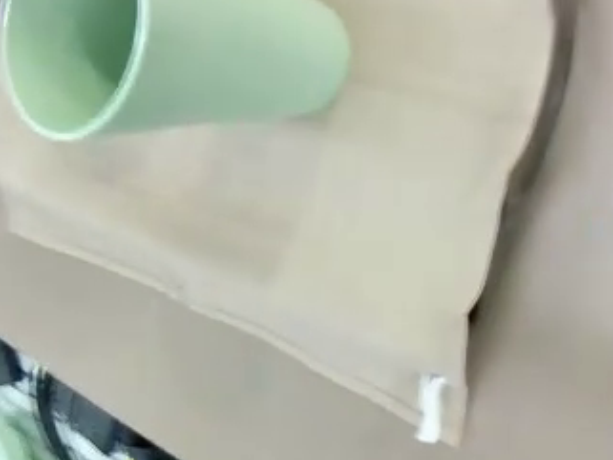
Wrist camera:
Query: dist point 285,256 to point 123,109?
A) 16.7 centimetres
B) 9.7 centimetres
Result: A
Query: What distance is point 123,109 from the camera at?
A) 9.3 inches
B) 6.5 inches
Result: A
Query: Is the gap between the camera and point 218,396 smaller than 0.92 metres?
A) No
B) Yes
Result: B
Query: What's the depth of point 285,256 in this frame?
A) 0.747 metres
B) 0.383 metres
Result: B
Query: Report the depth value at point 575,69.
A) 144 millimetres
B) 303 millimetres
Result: B
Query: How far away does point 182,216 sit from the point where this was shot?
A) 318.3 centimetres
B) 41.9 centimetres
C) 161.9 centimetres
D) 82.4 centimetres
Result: B
